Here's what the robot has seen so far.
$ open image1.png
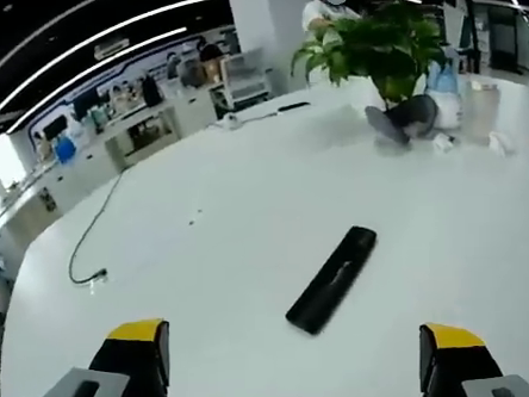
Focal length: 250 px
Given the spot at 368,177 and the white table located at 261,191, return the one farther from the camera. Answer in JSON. {"estimate": "white table located at 261,191"}
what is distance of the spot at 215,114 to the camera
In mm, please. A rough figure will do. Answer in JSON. {"estimate_mm": 2585}
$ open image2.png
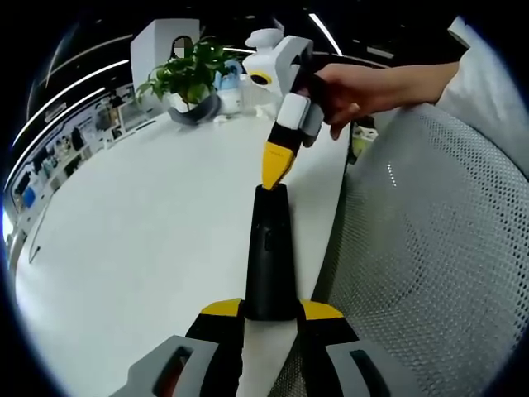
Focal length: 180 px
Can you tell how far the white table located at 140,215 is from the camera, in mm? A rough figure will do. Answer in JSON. {"estimate_mm": 191}
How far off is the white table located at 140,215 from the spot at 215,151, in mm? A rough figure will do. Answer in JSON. {"estimate_mm": 186}
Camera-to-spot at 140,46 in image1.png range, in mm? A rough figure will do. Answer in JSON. {"estimate_mm": 3950}
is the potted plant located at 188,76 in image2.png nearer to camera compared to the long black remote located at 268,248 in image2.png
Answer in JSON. {"estimate": false}
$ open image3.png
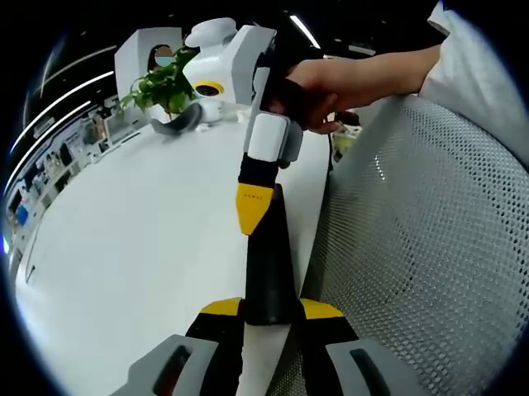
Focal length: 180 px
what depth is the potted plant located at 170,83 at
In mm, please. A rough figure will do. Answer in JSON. {"estimate_mm": 368}
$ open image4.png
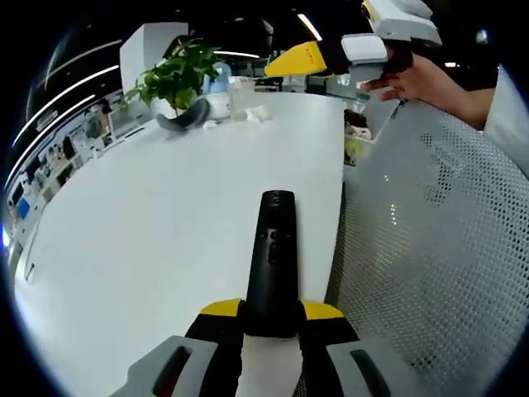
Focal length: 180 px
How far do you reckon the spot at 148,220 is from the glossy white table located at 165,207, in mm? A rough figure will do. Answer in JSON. {"estimate_mm": 31}
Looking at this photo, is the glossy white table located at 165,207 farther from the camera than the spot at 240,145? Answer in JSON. {"estimate": false}
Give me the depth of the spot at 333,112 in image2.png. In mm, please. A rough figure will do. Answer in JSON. {"estimate_mm": 155}
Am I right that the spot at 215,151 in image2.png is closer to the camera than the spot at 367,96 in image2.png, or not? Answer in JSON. {"estimate": false}
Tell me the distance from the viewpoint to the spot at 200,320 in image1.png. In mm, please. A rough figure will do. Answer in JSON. {"estimate_mm": 271}
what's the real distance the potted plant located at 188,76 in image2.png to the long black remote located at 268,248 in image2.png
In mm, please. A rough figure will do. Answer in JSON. {"estimate_mm": 597}
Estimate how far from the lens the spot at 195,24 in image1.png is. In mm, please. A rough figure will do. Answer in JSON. {"estimate_mm": 4134}
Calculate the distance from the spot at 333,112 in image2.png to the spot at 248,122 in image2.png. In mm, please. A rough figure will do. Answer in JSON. {"estimate_mm": 350}
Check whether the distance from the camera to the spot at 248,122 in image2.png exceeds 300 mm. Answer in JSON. {"estimate": true}
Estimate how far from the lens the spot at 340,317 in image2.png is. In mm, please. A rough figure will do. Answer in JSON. {"estimate_mm": 79}
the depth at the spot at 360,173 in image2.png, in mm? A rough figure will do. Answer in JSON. {"estimate_mm": 214}
